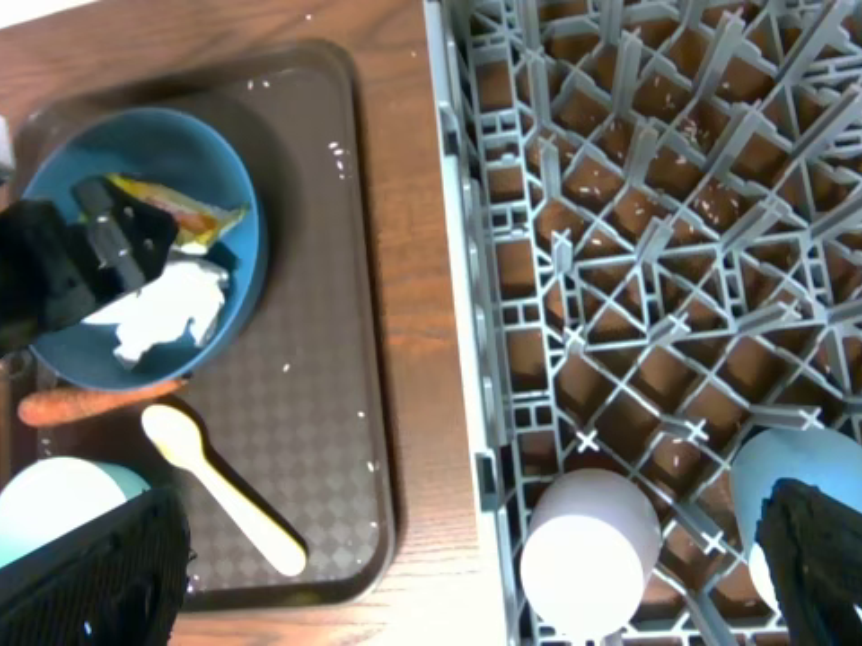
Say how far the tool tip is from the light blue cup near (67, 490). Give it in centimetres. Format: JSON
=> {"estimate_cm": 43}
